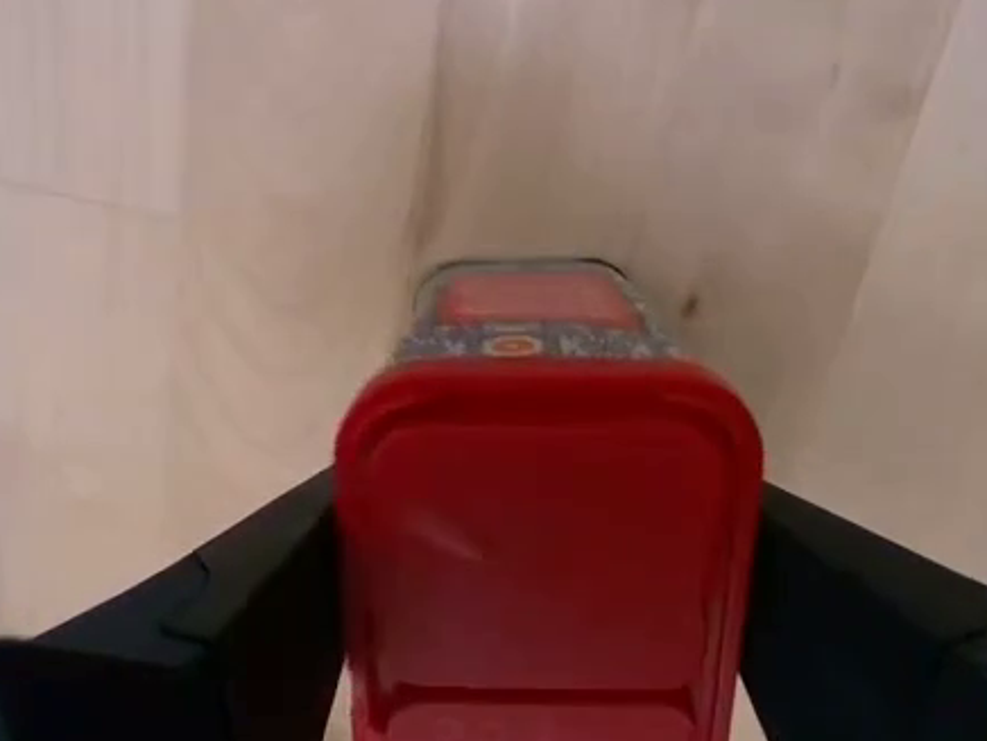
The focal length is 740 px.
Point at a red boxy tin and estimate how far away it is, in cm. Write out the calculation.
Position in the image: (551, 449)
Opposite edges: (338, 515), (754, 515)
Apparent span = 754 - 338 = 416 px
Physical span ~ 4.5 cm
Distance = focal length * physical span / apparent span = 740 * 4.5 / 416 = 8.0 cm
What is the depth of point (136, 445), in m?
0.17
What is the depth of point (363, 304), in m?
0.15
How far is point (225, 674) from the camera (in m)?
0.06
